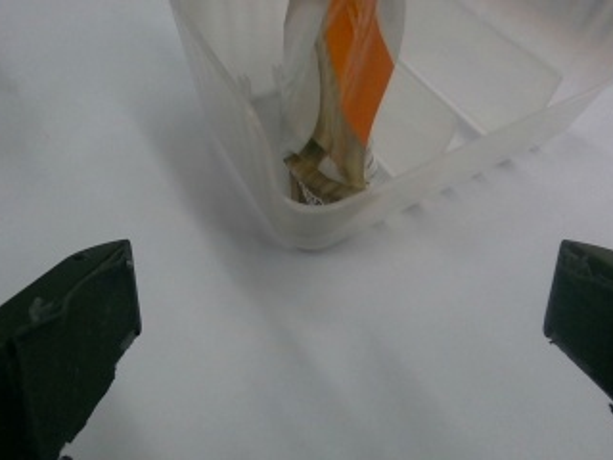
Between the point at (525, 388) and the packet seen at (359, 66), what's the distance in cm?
15.9 cm
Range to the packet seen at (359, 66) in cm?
12.8 cm
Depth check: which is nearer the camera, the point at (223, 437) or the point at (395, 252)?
the point at (223, 437)
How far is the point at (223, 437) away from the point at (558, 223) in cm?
21.1 cm
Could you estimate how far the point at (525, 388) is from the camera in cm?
18.8 cm
